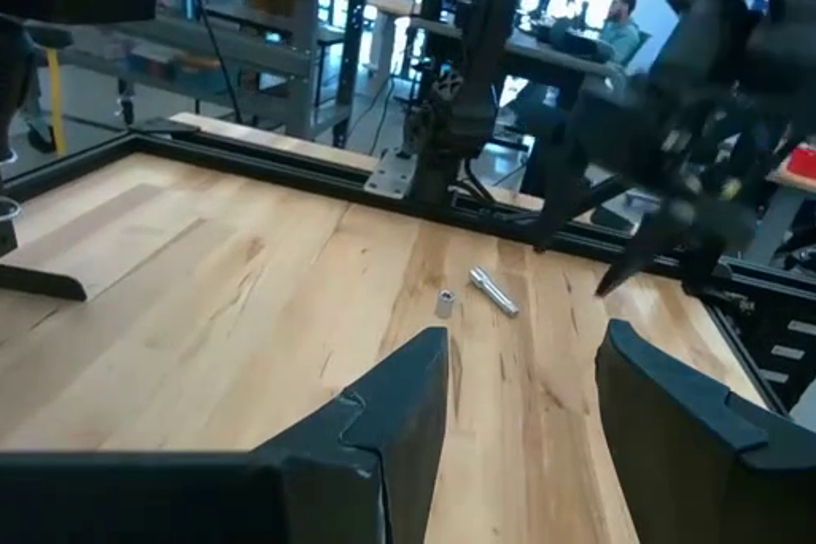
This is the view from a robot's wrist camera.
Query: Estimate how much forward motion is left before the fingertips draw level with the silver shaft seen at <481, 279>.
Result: Approximately 0.408 meters.
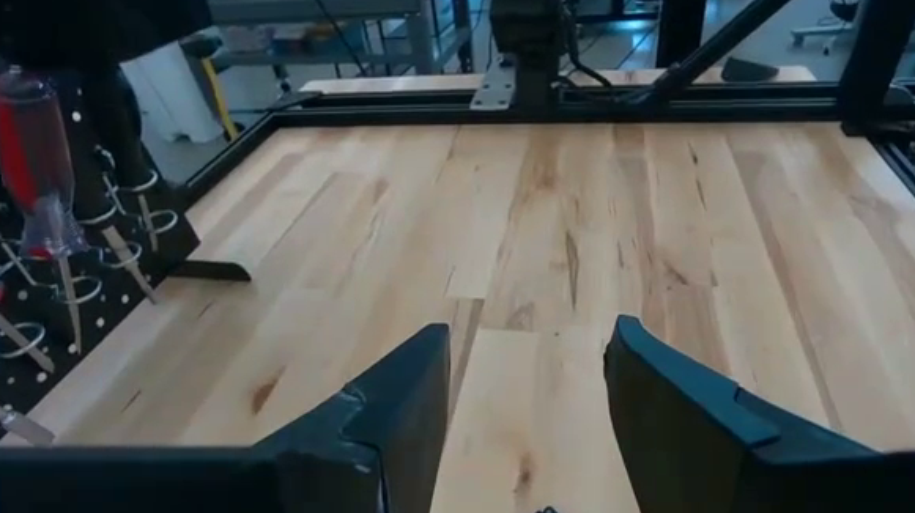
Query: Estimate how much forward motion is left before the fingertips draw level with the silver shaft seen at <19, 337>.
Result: Approximately 0.182 meters.
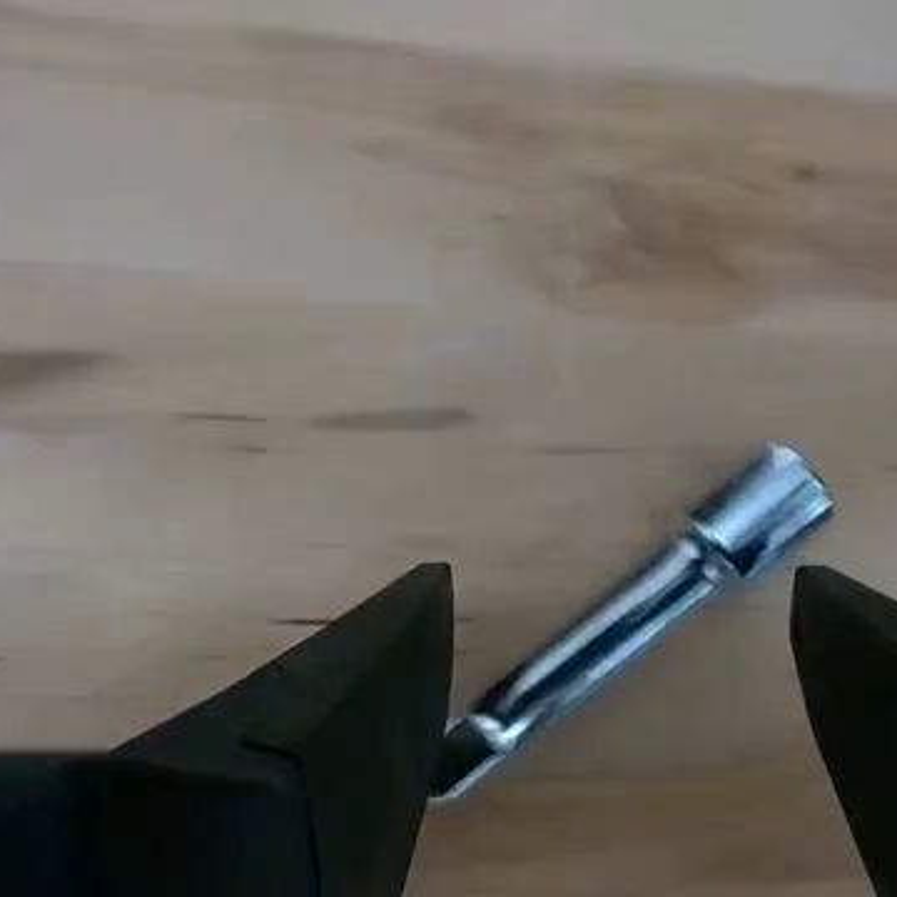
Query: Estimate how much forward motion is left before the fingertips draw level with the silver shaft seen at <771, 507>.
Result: Approximately 0.014 meters.
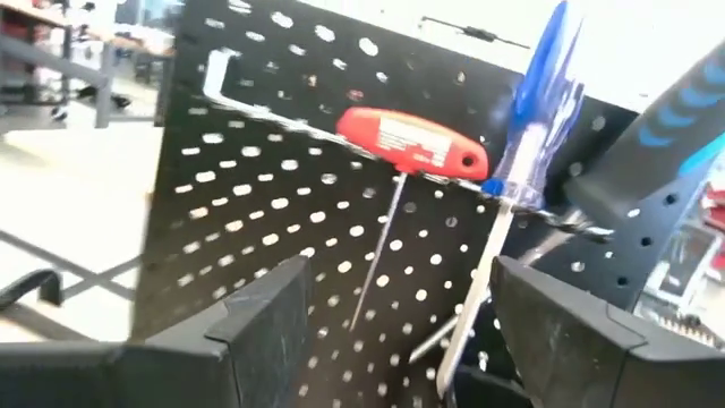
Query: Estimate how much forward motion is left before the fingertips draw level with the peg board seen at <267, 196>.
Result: Approximately 0.118 meters.
